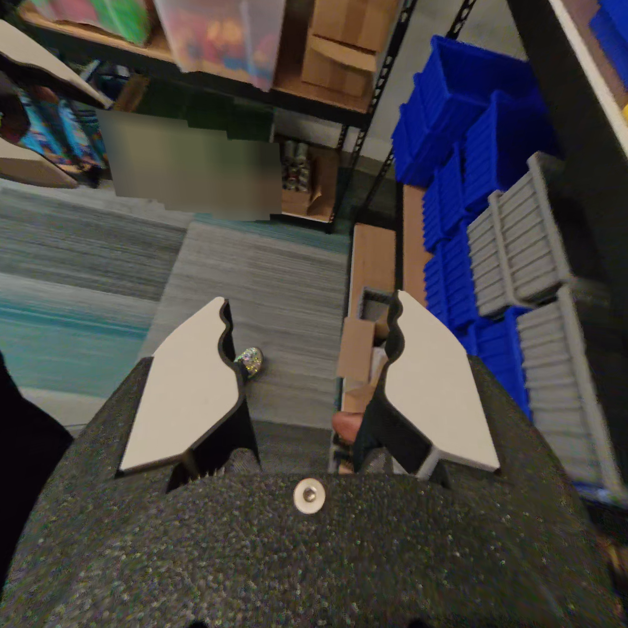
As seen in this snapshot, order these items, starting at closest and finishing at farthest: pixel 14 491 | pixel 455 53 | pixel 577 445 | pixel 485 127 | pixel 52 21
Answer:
1. pixel 14 491
2. pixel 577 445
3. pixel 485 127
4. pixel 455 53
5. pixel 52 21

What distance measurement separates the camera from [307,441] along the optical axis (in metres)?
1.19

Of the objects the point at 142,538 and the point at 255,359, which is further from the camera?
the point at 255,359

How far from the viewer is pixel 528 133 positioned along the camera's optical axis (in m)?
0.70

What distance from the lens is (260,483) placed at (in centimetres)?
5.2

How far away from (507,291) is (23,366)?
1696 millimetres

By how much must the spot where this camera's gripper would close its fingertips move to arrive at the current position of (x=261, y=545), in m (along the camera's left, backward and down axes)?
(0.008, 0.100, 0.048)

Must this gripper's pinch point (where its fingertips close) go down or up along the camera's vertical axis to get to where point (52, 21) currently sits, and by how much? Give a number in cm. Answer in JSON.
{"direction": "up", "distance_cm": 94.2}

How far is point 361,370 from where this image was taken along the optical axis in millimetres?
926

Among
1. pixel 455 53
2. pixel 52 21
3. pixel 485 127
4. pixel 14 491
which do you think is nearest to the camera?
pixel 14 491

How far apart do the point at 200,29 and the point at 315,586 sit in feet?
4.05

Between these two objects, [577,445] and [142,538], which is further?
[577,445]

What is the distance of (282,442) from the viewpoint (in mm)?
1168

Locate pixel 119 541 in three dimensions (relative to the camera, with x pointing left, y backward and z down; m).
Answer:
(0.033, -0.044, 0.038)

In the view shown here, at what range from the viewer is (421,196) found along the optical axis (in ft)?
3.08

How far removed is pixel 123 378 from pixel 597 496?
4.691 ft

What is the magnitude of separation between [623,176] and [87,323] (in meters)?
1.66

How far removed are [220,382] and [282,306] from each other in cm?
133.8

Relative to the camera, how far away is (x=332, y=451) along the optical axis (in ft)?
3.90

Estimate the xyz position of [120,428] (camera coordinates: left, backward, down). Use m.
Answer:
(0.048, -0.066, 0.029)

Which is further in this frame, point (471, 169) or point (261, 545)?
point (471, 169)

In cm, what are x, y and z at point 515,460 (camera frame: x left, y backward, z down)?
(-4.5, -5.9, 3.3)

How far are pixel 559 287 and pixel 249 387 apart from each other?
112.9cm

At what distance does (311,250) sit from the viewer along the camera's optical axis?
1572 millimetres

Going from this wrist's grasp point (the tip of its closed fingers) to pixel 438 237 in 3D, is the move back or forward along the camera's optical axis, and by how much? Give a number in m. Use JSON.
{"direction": "forward", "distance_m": 0.640}

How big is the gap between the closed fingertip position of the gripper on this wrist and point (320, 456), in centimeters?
121.7

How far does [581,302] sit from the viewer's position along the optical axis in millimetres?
392
